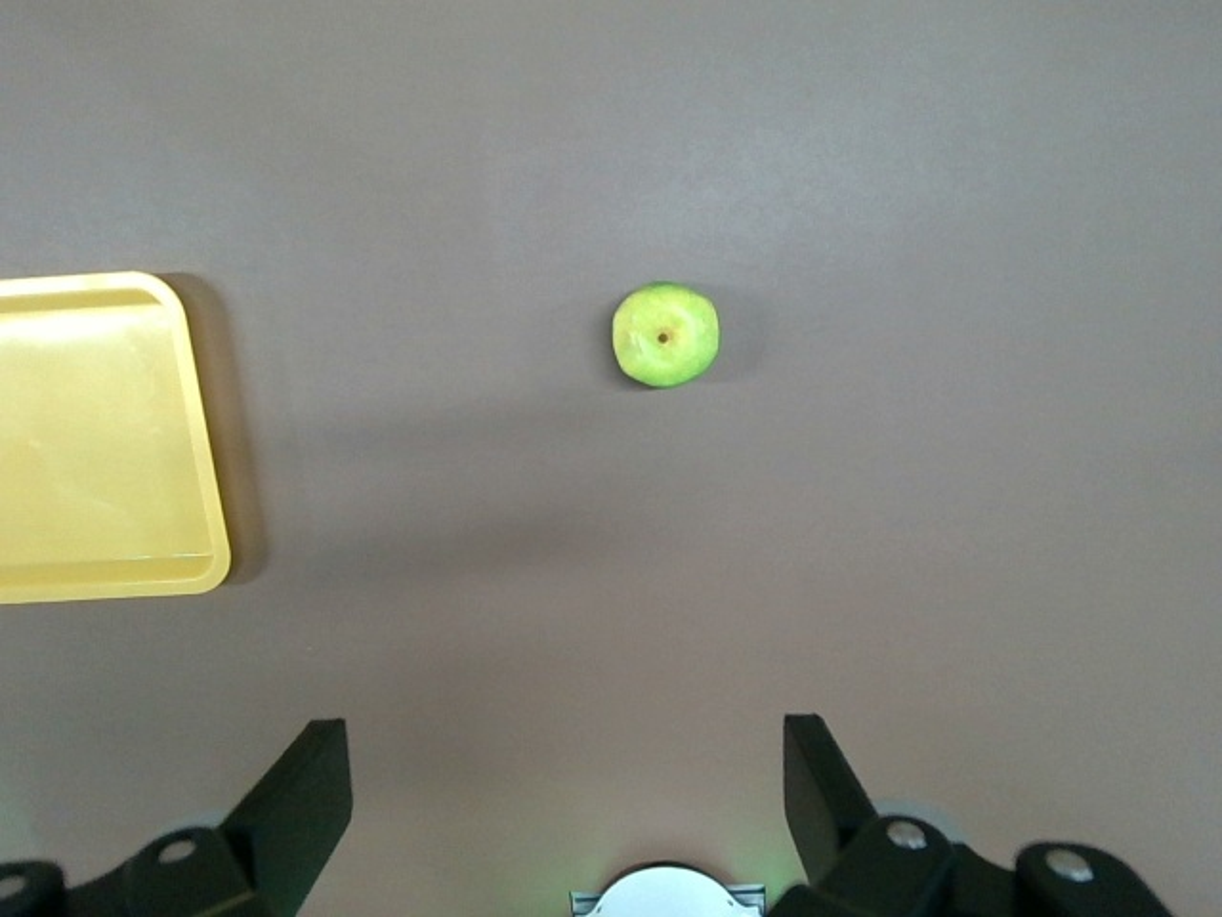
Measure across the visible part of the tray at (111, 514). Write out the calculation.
Actual size ≈ 26.1 cm
Edge pixels: (98, 276), (116, 596)
Size in pixels = √((116 - 98)² + (596 - 276)²) = 321 px
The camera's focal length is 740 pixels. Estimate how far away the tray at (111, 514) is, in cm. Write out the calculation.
Distance from the camera = focal length · actual size / size in pixels = 740 · 26.1 / 321 = 60.2 cm
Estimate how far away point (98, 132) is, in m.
0.559
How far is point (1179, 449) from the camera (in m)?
0.587
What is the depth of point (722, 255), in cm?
56.4
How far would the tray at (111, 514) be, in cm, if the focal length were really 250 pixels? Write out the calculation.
Distance from the camera = focal length · actual size / size in pixels = 250 · 26.1 / 321 = 20.3 cm
